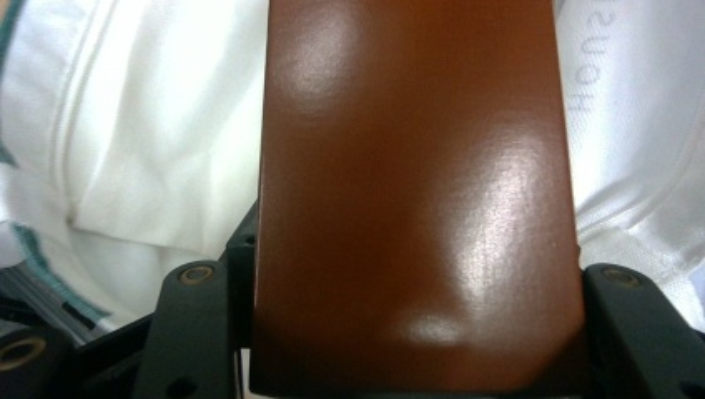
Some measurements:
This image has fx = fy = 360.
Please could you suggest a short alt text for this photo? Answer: Gripper holding a glossy brown box
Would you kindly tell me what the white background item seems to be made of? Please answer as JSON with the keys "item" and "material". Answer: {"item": "white background item", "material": "fabric"}
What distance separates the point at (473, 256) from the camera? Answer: Approximately 7.0cm
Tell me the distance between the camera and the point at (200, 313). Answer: Approximately 6.3cm
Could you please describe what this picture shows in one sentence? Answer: A glossy brown, box-like object is held between the dark jaws of a gripper, with white fabric behind it.
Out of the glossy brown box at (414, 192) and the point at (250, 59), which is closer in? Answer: The glossy brown box at (414, 192)
